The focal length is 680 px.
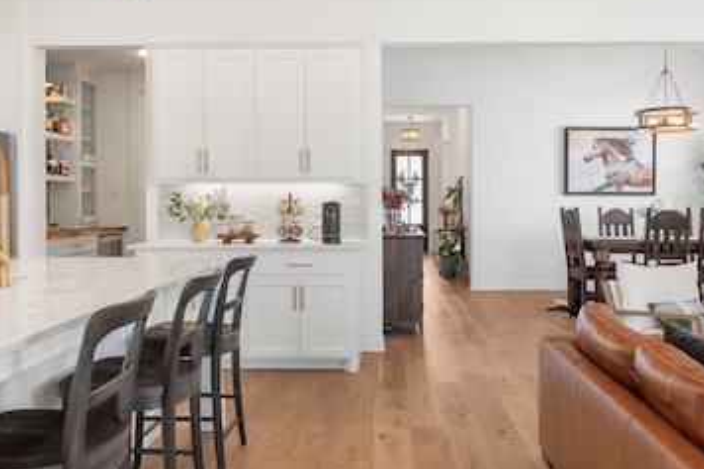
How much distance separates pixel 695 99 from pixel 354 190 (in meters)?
5.62

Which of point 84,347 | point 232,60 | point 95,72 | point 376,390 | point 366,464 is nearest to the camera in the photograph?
point 84,347

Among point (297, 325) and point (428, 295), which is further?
point (428, 295)

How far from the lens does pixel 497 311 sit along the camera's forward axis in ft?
23.9

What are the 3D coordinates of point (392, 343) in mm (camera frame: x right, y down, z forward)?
(349, 918, 5807)

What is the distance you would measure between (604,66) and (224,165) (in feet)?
18.6

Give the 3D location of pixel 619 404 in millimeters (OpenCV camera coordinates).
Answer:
(809, 511, 2046)

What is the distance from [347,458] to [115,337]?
1.21 meters

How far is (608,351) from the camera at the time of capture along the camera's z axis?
7.82 ft

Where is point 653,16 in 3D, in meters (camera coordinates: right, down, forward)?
(2.35, -1.69, 5.13)

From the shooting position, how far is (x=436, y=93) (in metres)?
8.69

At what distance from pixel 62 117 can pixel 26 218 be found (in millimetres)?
1935

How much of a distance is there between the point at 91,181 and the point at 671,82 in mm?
7309

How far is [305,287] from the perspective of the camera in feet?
16.1

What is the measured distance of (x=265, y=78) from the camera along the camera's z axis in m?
5.22

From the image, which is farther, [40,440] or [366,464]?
[366,464]

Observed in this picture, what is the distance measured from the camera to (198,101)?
5.28m

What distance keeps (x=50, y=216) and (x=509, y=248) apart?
17.9 ft

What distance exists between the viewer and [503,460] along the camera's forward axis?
10.5 ft

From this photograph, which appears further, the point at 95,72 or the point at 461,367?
the point at 95,72

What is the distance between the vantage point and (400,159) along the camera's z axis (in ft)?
46.9

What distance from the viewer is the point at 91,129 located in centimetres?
795

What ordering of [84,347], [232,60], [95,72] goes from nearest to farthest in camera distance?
1. [84,347]
2. [232,60]
3. [95,72]
